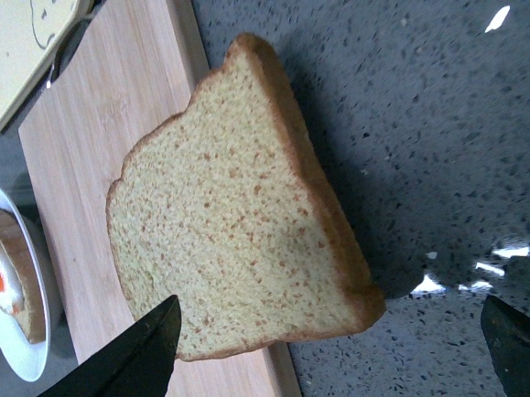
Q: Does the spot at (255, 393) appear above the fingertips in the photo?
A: no
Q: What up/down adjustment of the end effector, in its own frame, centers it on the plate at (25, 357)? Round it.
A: 23 cm down
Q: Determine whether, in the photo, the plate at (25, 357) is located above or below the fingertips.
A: below
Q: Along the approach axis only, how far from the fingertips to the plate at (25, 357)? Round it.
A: 17 cm
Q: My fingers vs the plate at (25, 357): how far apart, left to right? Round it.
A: 28 cm left
